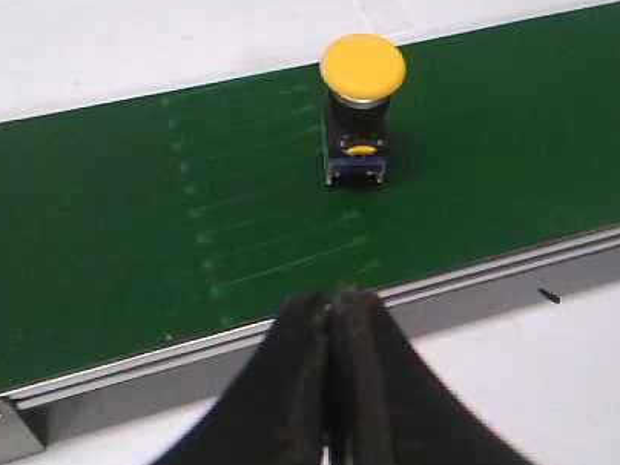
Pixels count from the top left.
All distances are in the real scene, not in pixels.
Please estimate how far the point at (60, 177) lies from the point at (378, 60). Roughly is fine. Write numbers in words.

seven inches

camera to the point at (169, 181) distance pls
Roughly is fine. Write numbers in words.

fifteen inches

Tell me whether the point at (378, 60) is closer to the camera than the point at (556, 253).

yes

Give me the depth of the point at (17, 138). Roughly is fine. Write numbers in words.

fifteen inches

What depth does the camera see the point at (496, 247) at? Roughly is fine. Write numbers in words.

fourteen inches

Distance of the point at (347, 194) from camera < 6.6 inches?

no

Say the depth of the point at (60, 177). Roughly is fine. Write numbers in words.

fifteen inches

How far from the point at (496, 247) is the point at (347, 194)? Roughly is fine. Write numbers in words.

three inches

